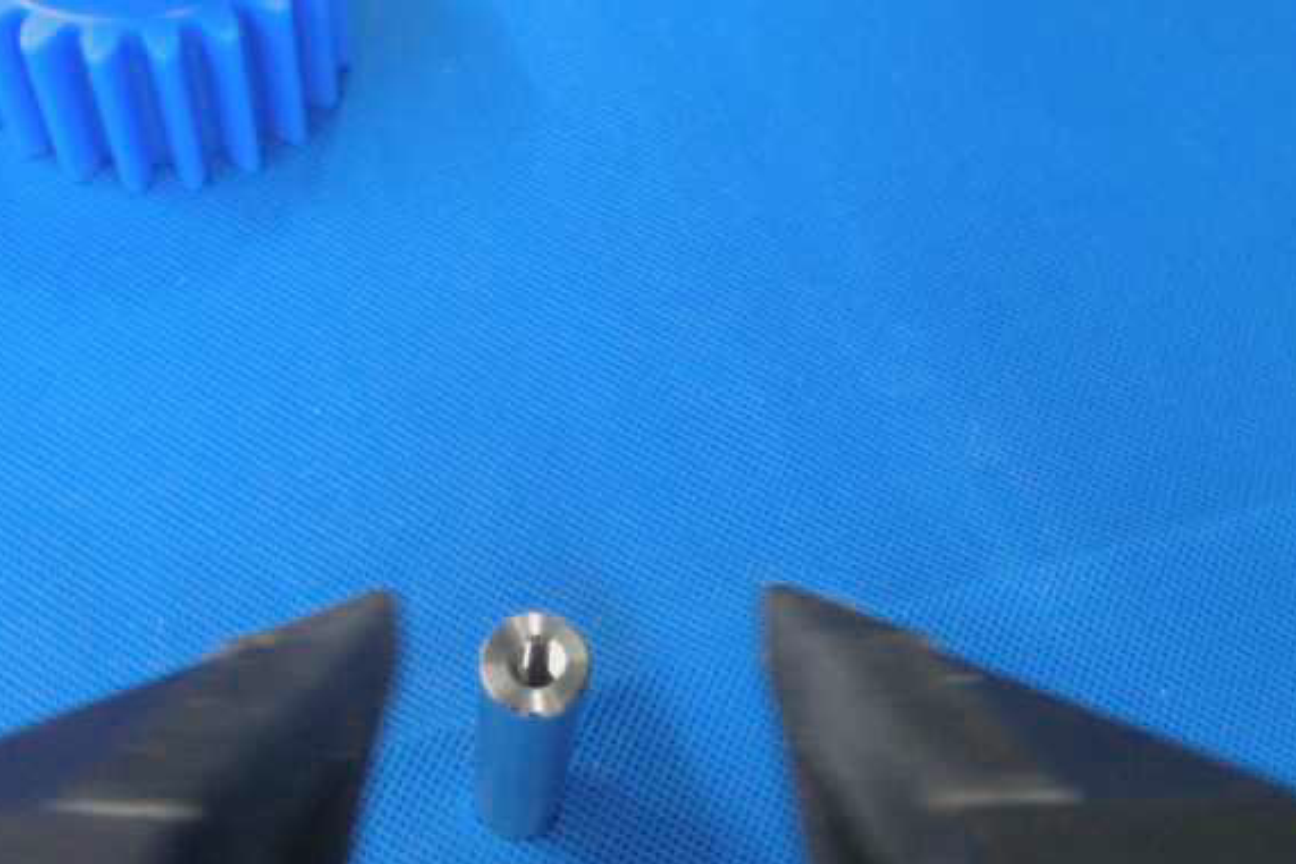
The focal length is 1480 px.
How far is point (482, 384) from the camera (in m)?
0.227
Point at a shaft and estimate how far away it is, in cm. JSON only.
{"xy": [529, 726], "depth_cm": 15.4}
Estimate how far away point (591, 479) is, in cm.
22.0
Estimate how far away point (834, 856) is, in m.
0.142
